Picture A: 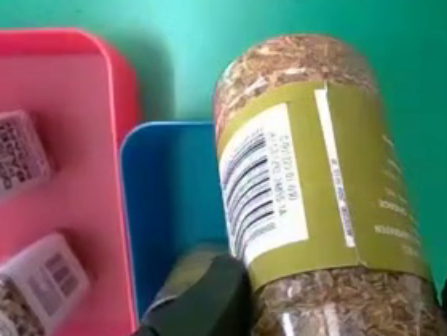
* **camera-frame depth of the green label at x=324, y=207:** 3.7 inches
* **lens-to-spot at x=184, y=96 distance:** 12.4 inches
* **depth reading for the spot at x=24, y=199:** 13.1 inches
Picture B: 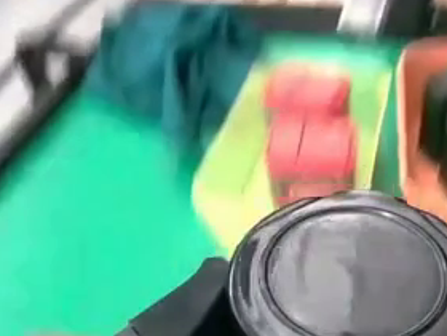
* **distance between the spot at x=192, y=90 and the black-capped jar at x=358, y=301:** 18.9 inches
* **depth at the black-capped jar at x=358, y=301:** 3.1 inches
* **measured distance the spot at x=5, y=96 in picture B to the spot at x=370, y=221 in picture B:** 93.6 inches
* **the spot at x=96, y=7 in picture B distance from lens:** 109.6 inches
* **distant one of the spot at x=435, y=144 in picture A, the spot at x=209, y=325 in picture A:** the spot at x=435, y=144 in picture A
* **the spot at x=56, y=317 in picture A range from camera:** 11.0 inches
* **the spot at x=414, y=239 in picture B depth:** 3.5 inches
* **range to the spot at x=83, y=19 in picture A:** 12.3 inches
